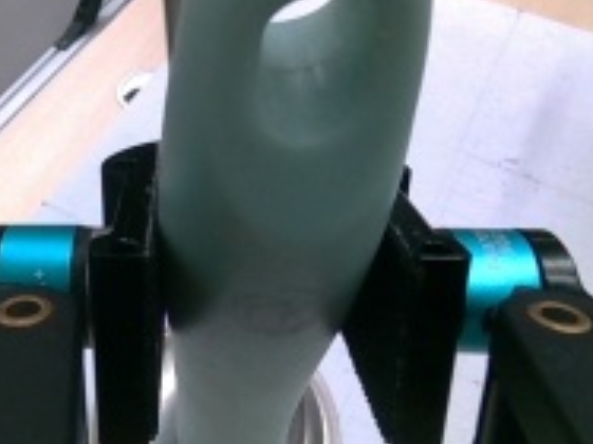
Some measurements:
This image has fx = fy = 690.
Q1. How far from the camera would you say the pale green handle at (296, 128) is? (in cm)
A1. 8 cm

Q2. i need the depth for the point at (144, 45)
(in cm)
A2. 61 cm

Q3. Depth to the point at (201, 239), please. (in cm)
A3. 9 cm

